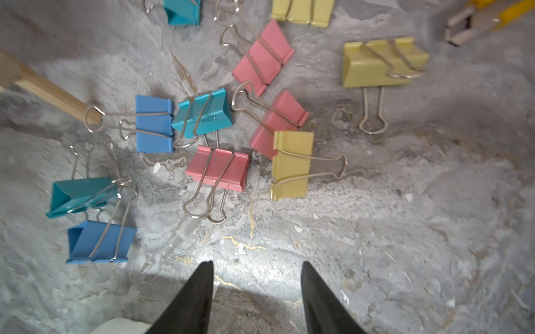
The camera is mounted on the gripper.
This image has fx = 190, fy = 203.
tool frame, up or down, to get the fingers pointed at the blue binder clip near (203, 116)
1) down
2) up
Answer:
2
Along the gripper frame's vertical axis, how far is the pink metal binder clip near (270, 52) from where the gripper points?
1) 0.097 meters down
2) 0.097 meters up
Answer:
2
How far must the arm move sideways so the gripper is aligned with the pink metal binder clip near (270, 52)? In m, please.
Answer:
0.010 meters to the right
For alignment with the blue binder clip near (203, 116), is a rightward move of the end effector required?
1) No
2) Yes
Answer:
1
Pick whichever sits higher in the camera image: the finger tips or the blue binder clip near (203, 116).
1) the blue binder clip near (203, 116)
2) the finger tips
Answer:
1
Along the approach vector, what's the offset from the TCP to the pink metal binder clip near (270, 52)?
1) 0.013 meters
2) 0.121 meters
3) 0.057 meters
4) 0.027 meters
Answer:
2
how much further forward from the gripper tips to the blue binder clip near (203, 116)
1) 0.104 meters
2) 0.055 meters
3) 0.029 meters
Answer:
1
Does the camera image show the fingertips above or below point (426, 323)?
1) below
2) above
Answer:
2
